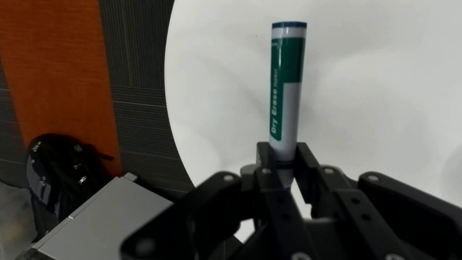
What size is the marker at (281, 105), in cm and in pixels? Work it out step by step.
Actual size ≈ 7.9 cm
Edges: (277, 164), (289, 21)
Size in the image = √((289 − 277)² + (164 − 21)²) = 144 px
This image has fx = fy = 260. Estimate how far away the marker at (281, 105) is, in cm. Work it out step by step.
Distance from the camera = focal length × actual size / size in the image = 260 × 7.9 / 144 = 14.3 cm
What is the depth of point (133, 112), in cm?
125.8
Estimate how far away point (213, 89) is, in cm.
33.7
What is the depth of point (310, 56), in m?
0.296
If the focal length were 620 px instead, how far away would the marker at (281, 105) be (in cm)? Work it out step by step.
Distance from the camera = focal length × actual size / size in the image = 620 × 7.9 / 144 = 34.0 cm
